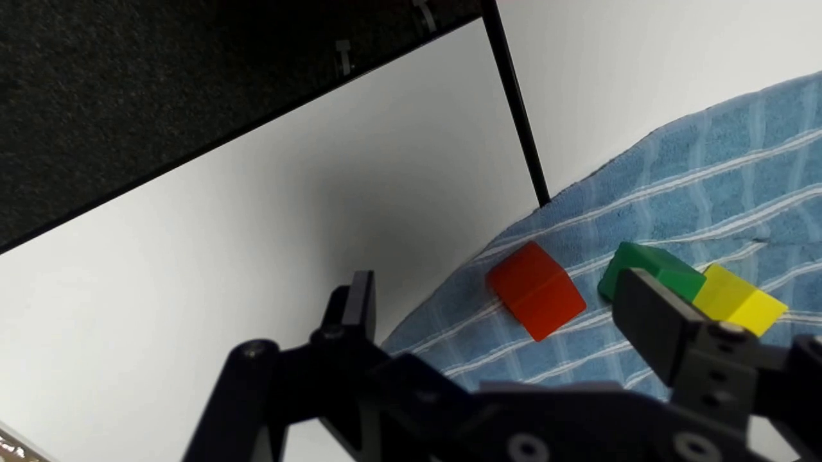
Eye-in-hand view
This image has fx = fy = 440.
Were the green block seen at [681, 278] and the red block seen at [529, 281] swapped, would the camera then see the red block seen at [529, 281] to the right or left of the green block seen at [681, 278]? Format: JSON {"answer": "right"}
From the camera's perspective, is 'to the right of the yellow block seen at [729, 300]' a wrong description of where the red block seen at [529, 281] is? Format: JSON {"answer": "yes"}
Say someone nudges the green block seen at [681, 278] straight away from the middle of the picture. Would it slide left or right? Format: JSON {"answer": "right"}
